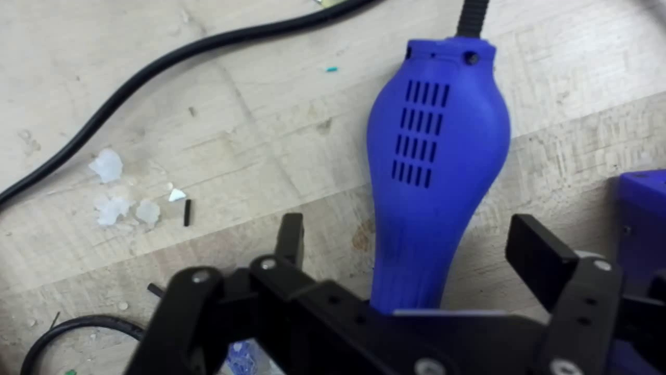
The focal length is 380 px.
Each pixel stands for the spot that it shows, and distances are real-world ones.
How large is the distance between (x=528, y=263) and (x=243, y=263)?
134mm

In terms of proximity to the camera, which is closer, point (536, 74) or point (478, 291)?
point (536, 74)

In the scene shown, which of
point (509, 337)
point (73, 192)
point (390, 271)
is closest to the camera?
point (509, 337)

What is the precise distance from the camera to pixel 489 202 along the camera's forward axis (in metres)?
0.187

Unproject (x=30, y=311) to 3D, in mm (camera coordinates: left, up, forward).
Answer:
(169, -68, 212)

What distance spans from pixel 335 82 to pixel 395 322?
0.381 ft

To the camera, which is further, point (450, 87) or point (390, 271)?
point (390, 271)

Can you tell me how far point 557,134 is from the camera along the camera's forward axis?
176 mm

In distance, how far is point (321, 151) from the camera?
181 millimetres

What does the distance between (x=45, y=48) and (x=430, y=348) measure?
0.653ft

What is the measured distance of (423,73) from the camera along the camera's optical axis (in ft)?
0.445

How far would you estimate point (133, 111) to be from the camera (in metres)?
0.177

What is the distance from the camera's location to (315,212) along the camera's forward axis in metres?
0.191

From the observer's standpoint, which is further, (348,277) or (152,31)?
(348,277)

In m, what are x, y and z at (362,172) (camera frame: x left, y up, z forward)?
(-0.013, 0.008, 0.184)

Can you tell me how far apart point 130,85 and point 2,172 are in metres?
0.088

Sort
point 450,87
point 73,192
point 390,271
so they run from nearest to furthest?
point 450,87, point 390,271, point 73,192

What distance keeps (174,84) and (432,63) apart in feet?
0.374

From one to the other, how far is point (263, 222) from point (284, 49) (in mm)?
84

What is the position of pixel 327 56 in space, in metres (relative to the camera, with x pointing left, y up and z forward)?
(0.004, 0.058, 0.168)

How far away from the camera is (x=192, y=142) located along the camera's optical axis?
18.1cm

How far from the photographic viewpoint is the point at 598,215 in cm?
18.7

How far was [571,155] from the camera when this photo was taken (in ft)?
0.587
